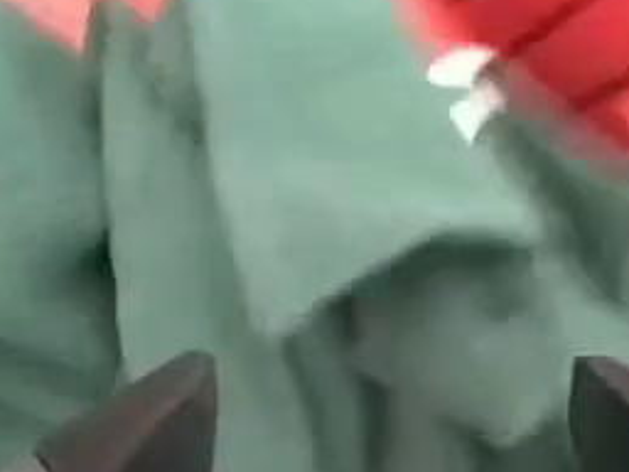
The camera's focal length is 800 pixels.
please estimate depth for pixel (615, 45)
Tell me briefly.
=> The camera sees pixel (615, 45) at a depth of 29.3 cm.
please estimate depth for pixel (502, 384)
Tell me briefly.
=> Judging by eye, pixel (502, 384) is 16.5 cm from the camera.
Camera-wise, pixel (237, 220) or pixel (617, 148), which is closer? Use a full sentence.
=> Of pixel (237, 220) and pixel (617, 148), the shallower in depth is pixel (237, 220).
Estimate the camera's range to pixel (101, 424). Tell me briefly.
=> The camera is separated from pixel (101, 424) by 8.0 cm.
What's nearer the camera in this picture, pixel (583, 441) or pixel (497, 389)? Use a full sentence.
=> Of pixel (583, 441) and pixel (497, 389), the lower depth value goes to pixel (583, 441).
